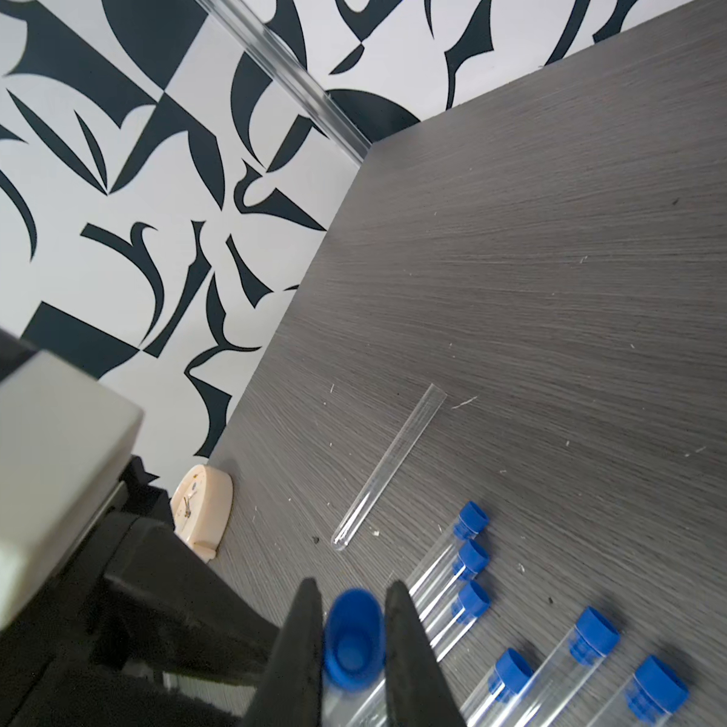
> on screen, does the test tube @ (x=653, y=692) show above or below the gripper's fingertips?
The test tube @ (x=653, y=692) appears below the gripper's fingertips in the picture.
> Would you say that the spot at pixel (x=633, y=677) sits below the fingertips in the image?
Yes.
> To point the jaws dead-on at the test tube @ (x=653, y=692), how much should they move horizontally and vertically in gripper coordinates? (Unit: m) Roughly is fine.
The gripper should go 0.11 m right and 0.09 m down.
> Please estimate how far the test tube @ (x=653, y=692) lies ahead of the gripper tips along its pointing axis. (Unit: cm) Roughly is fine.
Roughly 3 cm ahead of the tips.
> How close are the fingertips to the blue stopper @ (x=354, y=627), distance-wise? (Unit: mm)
About 10 mm.
